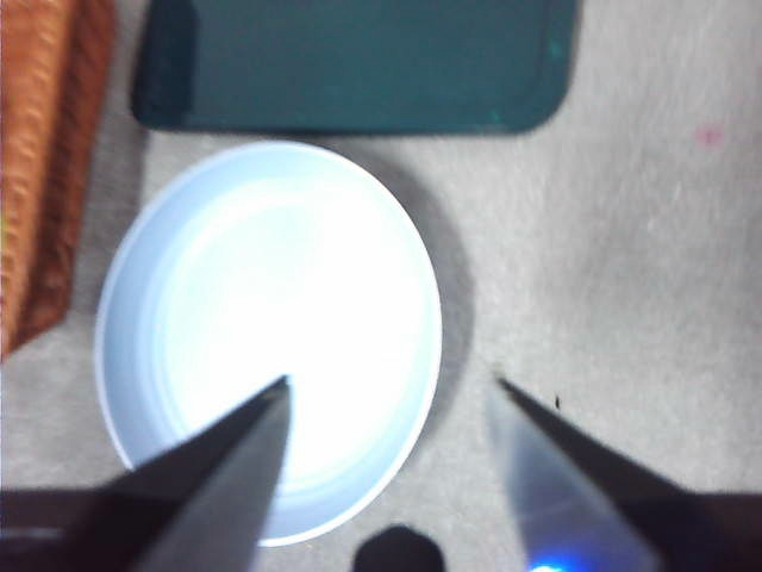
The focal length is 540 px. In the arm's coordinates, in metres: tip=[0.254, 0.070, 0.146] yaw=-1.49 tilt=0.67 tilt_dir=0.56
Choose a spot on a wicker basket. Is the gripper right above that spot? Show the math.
Wicker basket: pixel (56, 41)
Spot straight below the gripper: (492, 406)
Offset right in the image: about -0.222 m
Offset up in the image: about 0.194 m
Image right, in the arm's axes = (cos(yaw), sin(yaw)) = (cos(-1.49), sin(-1.49)) = (0.081, -0.997)
Image up, in the arm's axes = (-sin(yaw), cos(yaw)) = (0.997, 0.081)
Move = offset right * image right + offset up * image up = -0.222 * (0.081, -0.997) + 0.194 * (0.997, 0.081) = (0.175, 0.237) m
Goal = tip + move = (0.254, 0.070) + (0.175, 0.237) = (0.429, 0.307) m
Distance to move = sqrt(0.175^2 + 0.237^2) = 0.295 m
Lined up (within 0.02 m)? 0.295 >= 0.02, so no
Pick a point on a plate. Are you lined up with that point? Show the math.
Plate: pixel (276, 262)
Spot straight below the gripper: (492, 406)
Offset right in the image: about -0.117 m
Offset up in the image: about 0.077 m
Image right, in the arm's axes = (cos(yaw), sin(yaw)) = (cos(-1.49), sin(-1.49)) = (0.081, -0.997)
Image up, in the arm's axes = (-sin(yaw), cos(yaw)) = (0.997, 0.081)
Move = offset right * image right + offset up * image up = -0.117 * (0.081, -0.997) + 0.077 * (0.997, 0.081) = (0.067, 0.123) m
Goal = tip + move = (0.254, 0.070) + (0.067, 0.123) = (0.321, 0.193) m
Distance to move = sqrt(0.067^2 + 0.123^2) = 0.140 m
Lined up (within 0.02 m)? 0.140 >= 0.02, so no
